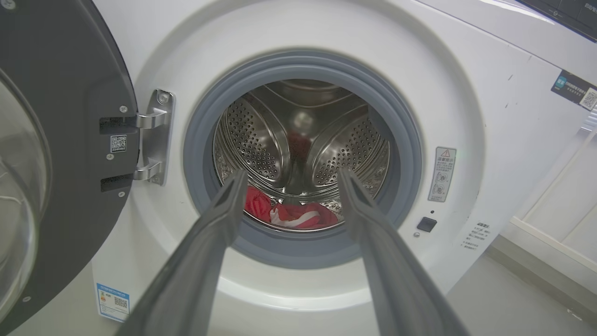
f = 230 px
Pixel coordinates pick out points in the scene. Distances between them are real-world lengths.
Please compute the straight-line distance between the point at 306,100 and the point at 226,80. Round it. distance from the point at 306,100 to the point at 226,80 is roughly 40 cm
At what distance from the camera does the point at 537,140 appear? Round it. The picture puts the point at 537,140 at a depth of 27 cm.
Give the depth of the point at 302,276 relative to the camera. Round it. The camera depth at the point at 302,276 is 41 cm.
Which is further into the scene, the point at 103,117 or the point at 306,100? Looking at the point at 103,117 and the point at 306,100, the one further back is the point at 306,100.
